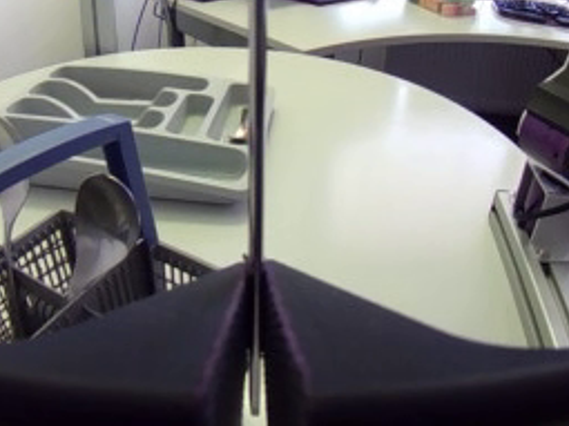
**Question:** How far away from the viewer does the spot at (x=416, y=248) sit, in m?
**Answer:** Around 0.498 m.

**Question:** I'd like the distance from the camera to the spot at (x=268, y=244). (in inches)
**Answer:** Around 19.6 in.

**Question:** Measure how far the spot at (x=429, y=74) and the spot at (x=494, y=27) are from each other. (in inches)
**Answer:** Around 40.0 in.

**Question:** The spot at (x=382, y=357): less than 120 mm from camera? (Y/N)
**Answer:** Y.

